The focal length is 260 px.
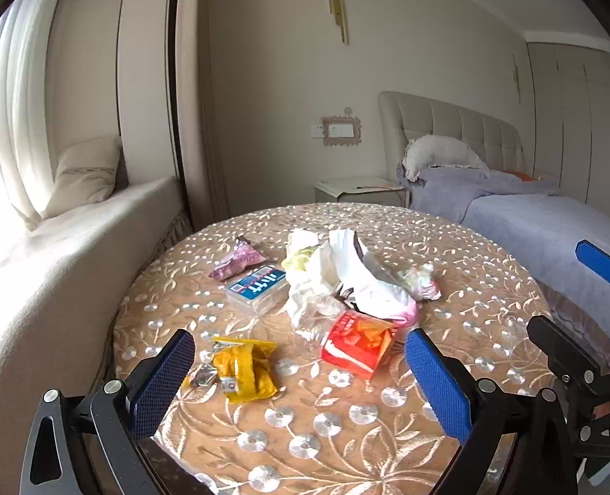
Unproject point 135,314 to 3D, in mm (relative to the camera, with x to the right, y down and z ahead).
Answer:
(-261, 101, 326)

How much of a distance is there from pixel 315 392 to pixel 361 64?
1844 mm

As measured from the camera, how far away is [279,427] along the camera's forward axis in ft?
0.59

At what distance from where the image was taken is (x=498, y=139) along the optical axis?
1.80 m

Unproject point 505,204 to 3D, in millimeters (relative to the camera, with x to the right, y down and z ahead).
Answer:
(940, -216, 930)

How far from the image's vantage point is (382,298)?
27.3 centimetres

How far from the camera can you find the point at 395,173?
156.2 centimetres

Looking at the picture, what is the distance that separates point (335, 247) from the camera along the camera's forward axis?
33.9 centimetres

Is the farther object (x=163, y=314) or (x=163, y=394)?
(x=163, y=314)

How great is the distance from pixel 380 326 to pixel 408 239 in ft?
1.09

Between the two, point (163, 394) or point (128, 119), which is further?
point (128, 119)

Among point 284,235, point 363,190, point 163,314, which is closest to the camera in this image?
point 163,314

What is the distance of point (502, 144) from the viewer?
182.8 cm

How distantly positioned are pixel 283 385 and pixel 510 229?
107.3 cm

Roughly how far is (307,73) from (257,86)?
323 millimetres

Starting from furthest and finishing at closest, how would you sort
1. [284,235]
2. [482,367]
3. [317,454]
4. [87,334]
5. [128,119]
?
[128,119] → [284,235] → [87,334] → [482,367] → [317,454]

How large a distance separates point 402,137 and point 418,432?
1.71 meters

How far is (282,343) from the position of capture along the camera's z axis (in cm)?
27.9

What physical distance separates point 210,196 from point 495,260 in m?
1.01

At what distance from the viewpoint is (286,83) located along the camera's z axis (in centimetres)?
133.9

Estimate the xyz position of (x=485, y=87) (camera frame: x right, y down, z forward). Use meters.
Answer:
(1.723, -1.561, 1.648)

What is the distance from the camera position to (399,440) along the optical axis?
0.521 feet

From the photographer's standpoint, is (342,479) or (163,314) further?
(163,314)
